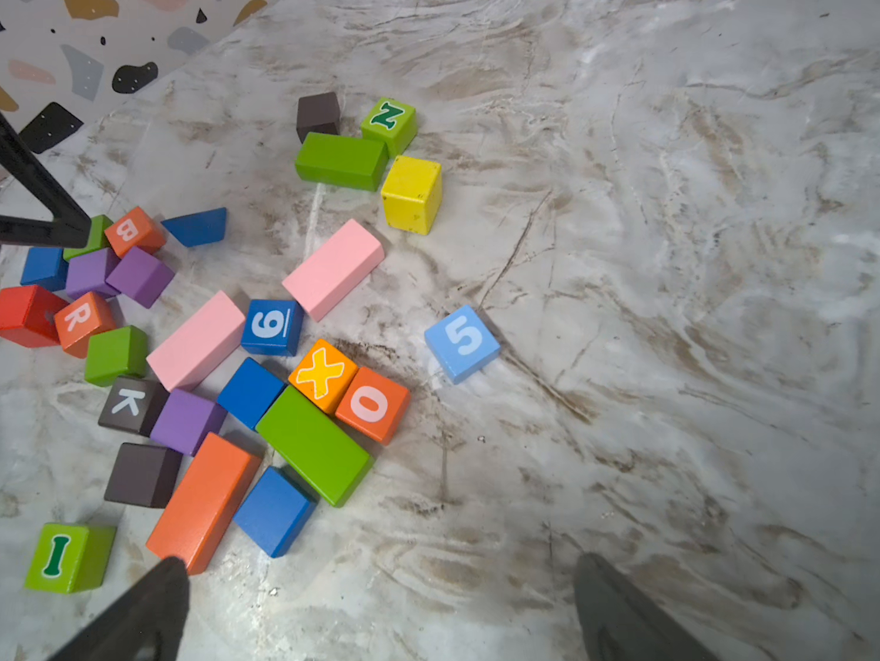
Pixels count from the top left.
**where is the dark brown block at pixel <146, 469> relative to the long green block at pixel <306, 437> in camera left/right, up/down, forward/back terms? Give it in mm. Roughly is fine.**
Left 88 millimeters, down 18 millimeters and forward 8 millimeters

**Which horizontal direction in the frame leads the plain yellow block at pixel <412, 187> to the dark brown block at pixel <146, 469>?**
Left

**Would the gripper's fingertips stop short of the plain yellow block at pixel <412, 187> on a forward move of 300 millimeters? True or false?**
False

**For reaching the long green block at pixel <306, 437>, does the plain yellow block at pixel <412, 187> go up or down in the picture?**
Down

